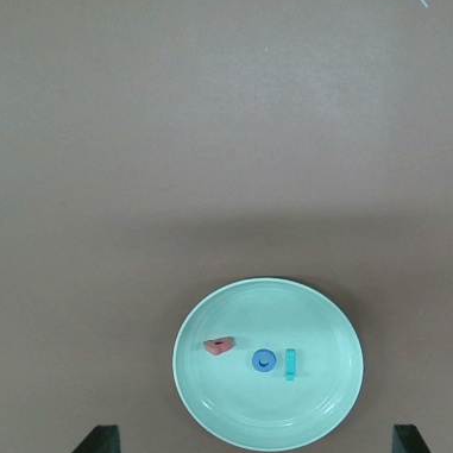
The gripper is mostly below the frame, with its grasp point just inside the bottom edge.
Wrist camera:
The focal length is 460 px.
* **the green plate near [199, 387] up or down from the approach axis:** down
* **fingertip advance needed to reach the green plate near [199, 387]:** 32.6 cm
